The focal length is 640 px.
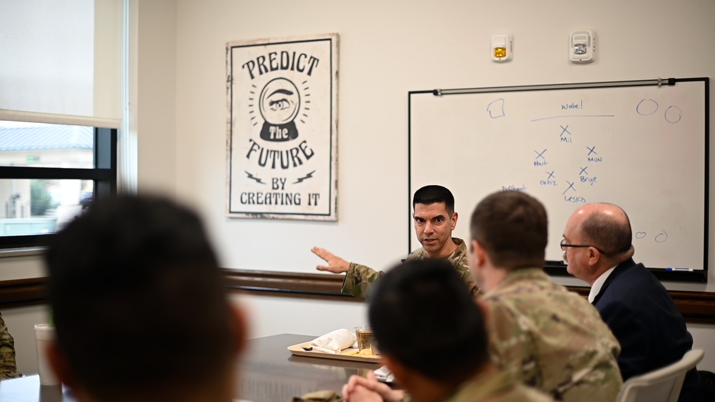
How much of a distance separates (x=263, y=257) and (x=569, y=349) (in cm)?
308

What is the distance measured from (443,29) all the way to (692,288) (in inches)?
79.3

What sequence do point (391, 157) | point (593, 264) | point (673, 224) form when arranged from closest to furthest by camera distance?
point (593, 264) < point (673, 224) < point (391, 157)

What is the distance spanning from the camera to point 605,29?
11.6 feet

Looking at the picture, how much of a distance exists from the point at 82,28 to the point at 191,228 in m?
4.01

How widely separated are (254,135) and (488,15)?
1710 mm

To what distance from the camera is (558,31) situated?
361 centimetres

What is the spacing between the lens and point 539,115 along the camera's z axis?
11.9ft

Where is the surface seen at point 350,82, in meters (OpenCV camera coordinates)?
(-0.04, -0.76, 4.09)

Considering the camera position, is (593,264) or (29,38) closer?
(593,264)

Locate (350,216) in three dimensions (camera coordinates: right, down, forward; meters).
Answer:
(-0.04, 0.10, 4.09)

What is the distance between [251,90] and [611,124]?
7.55ft

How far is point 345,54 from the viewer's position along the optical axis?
411 cm

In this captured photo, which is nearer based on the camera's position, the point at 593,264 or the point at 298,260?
the point at 593,264

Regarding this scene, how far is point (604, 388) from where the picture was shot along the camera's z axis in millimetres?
1517

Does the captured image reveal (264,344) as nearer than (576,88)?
Yes

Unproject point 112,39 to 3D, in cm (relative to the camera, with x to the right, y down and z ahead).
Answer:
(-161, -106, 419)

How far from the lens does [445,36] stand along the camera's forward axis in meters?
3.85

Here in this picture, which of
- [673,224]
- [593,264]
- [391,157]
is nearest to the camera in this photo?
[593,264]

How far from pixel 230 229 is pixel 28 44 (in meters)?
1.69

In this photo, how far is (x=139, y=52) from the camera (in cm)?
425

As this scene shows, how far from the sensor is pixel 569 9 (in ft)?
11.8

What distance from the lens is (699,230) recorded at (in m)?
3.33
